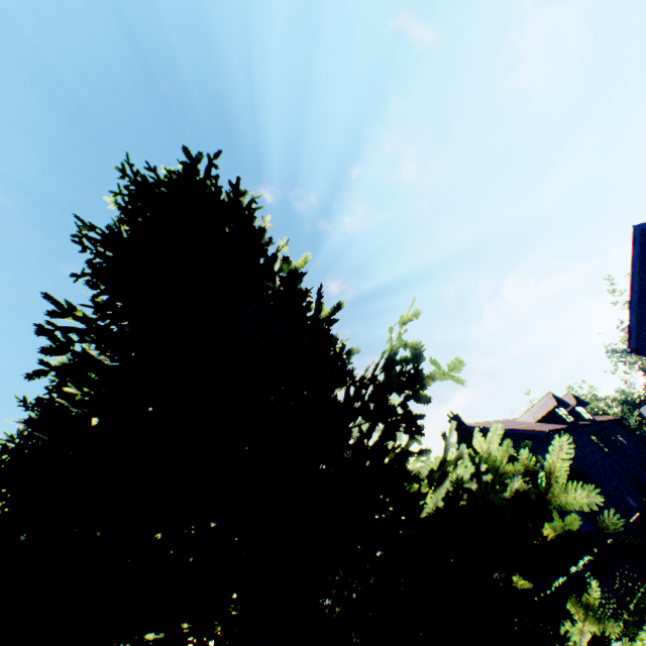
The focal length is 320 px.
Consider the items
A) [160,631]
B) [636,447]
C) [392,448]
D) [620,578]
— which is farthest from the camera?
[636,447]

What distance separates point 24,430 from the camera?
359 inches

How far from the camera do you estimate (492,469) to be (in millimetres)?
2023

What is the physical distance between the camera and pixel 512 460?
9.97ft

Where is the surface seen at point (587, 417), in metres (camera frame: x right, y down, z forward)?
(26.11, 9.30, 31.83)

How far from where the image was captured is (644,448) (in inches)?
1239

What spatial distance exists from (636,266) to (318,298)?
23.8 m

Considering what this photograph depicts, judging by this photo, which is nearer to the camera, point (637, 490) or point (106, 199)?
point (106, 199)

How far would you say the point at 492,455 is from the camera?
81.7 inches

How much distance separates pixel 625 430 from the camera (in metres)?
33.2

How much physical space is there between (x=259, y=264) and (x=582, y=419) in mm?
38031

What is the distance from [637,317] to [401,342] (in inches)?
901

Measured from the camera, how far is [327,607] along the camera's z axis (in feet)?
131

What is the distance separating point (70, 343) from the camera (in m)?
3.46

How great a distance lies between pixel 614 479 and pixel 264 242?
30.4m

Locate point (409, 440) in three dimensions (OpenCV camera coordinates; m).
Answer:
(0.87, 1.18, 3.25)

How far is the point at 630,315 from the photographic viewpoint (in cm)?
1780

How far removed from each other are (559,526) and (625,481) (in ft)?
100

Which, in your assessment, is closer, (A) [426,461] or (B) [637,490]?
(A) [426,461]

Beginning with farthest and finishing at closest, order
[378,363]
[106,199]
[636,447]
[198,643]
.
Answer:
[636,447] → [106,199] → [378,363] → [198,643]

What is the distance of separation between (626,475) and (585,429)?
4389 millimetres

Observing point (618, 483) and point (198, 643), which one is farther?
point (618, 483)

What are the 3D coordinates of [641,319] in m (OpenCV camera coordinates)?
(17.61, -0.20, 17.86)
